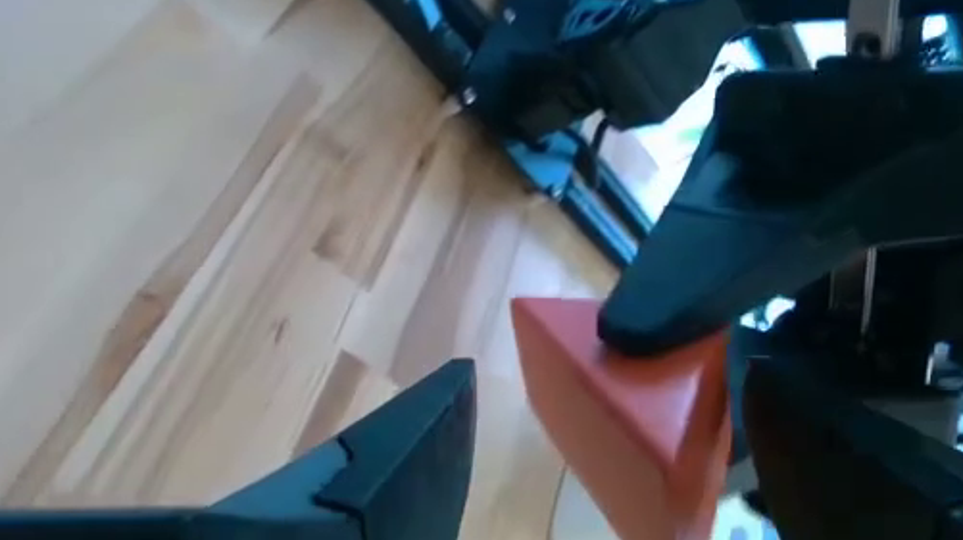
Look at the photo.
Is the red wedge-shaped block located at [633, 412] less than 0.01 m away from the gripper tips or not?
nope

